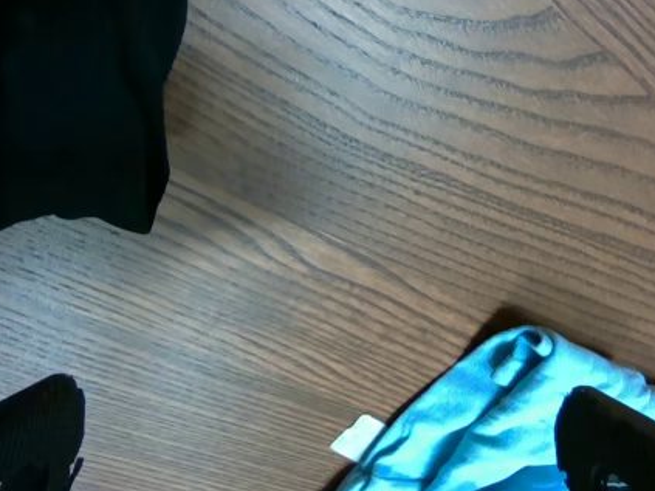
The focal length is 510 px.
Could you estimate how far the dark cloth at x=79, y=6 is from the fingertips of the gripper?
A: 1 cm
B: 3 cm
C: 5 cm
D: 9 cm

D

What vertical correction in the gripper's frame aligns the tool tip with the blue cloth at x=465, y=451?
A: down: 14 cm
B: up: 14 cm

A

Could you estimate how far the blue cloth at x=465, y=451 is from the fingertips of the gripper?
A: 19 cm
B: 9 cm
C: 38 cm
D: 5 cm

A

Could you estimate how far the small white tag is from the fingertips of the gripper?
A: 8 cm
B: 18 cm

B

